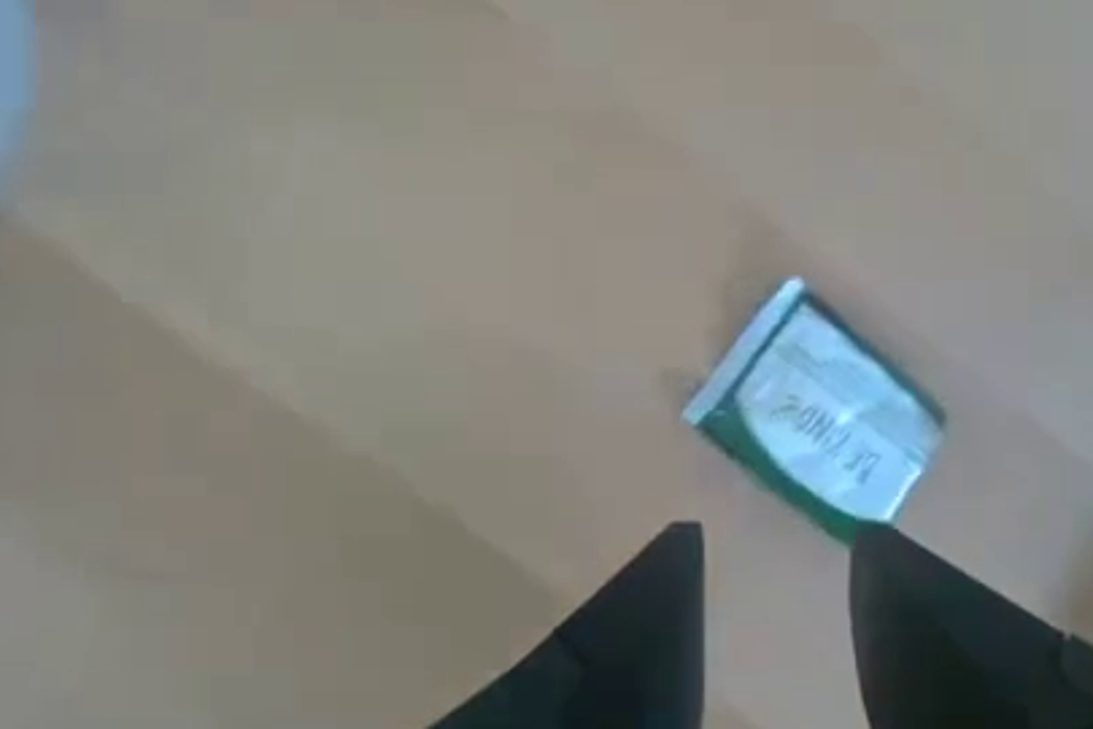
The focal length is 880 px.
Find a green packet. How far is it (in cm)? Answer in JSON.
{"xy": [805, 406], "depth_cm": 19.2}
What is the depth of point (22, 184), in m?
0.171
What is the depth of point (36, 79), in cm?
17.1
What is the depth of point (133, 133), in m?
0.174
